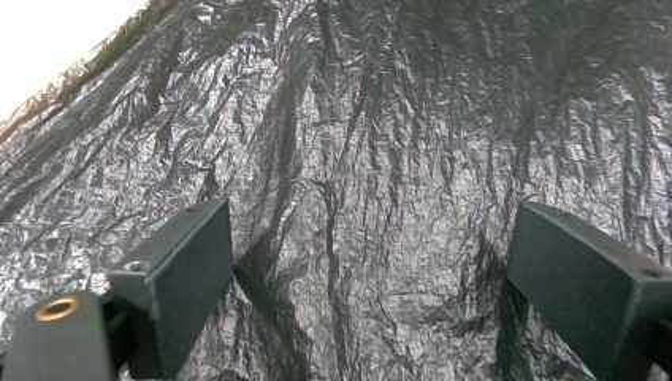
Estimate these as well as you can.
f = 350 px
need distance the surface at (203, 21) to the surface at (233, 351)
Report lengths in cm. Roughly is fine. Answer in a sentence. The 3D distance between the surface at (203, 21) and the surface at (233, 351) comes to 15 cm.
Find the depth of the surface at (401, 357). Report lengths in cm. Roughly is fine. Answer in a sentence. Along the camera's viewing axis, the surface at (401, 357) is 11 cm out.
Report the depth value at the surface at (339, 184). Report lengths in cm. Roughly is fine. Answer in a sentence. The surface at (339, 184) has a depth from the camera of 13 cm.
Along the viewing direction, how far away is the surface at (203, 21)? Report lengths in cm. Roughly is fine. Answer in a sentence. Measured from the camera, the surface at (203, 21) is 17 cm away.
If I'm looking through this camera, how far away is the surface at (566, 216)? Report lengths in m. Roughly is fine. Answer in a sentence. The surface at (566, 216) is at a depth of 0.08 m.
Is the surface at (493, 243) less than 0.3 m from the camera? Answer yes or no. yes
